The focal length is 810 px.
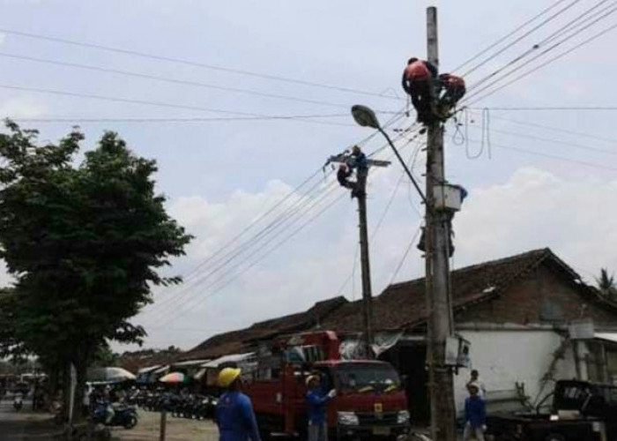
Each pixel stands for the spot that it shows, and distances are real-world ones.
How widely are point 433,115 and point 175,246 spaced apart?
1032 cm

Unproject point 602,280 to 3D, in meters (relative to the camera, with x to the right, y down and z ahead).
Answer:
(22.78, 4.61, 62.78)

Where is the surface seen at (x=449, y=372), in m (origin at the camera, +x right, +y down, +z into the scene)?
(2.50, 2.69, 14.34)

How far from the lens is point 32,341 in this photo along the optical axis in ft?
79.2

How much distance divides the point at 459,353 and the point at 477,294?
498 inches

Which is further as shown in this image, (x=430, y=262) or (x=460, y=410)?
(x=460, y=410)

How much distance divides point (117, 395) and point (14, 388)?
25885mm

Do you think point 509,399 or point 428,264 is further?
point 509,399

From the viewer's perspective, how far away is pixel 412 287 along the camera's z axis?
3231 cm

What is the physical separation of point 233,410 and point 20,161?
16.1 m

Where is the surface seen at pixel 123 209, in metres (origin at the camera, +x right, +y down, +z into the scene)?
(-5.19, -0.31, 22.78)

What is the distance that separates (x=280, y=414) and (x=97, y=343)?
24.5 ft

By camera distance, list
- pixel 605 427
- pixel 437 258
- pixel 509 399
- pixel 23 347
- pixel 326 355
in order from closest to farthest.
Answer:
pixel 437 258 < pixel 605 427 < pixel 326 355 < pixel 509 399 < pixel 23 347

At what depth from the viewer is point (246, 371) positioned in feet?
77.5

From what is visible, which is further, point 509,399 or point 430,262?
point 509,399

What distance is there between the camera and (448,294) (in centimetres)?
1455

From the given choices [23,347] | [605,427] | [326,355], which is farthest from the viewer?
[23,347]

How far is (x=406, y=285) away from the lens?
1313 inches

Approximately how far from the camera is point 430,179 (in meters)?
15.2

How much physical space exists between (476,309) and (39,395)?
3197cm

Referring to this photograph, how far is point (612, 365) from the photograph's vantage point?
2808 cm

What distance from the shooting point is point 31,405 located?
5512cm

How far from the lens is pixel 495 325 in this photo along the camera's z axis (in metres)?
26.6
